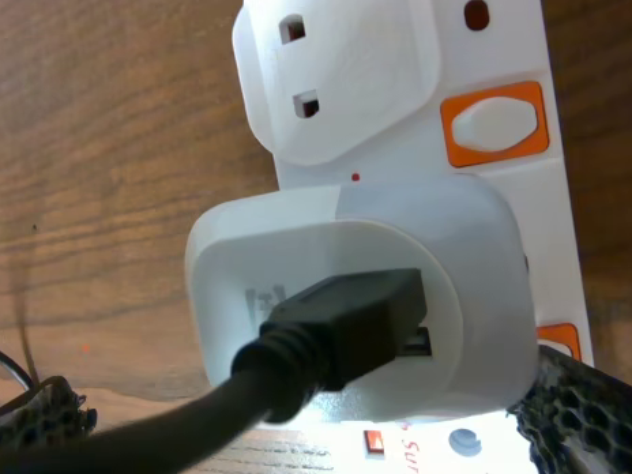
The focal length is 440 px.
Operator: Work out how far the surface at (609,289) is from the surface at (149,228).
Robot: 14.4 cm
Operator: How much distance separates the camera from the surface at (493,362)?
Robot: 7.3 cm
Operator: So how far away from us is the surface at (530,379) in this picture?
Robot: 7.5 cm
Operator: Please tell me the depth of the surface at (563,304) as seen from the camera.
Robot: 10.2 cm
